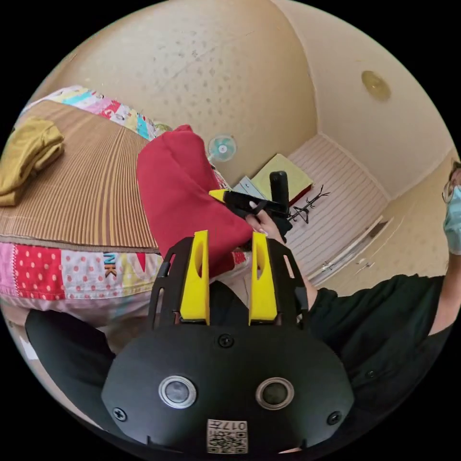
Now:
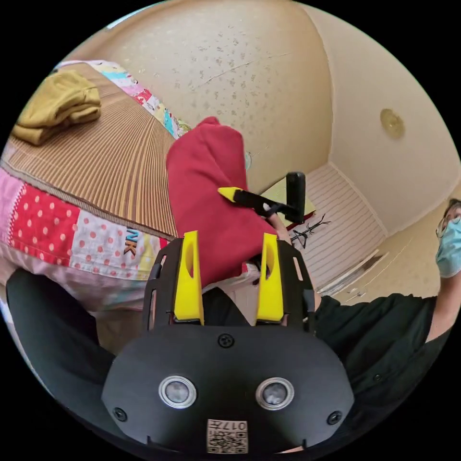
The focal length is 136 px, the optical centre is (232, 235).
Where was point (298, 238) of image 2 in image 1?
[300, 214]
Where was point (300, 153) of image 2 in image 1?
[286, 128]
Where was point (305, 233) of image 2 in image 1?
[306, 208]
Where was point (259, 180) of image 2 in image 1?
[248, 163]
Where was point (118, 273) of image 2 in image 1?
[106, 294]
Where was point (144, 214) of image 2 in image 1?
[118, 234]
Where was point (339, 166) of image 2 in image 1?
[329, 135]
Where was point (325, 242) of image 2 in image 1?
[327, 214]
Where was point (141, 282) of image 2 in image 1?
[130, 297]
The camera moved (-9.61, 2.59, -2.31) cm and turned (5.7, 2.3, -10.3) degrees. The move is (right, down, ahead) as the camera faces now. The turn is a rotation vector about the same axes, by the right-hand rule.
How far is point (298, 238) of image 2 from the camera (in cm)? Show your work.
Match in image 1: (300, 214)
Lens distortion: too large to triangulate
Estimated depth ≈ 291.0 cm
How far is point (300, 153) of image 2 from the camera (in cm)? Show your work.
Match in image 1: (286, 128)
Lens distortion: too large to triangulate
Estimated depth ≈ 260.1 cm
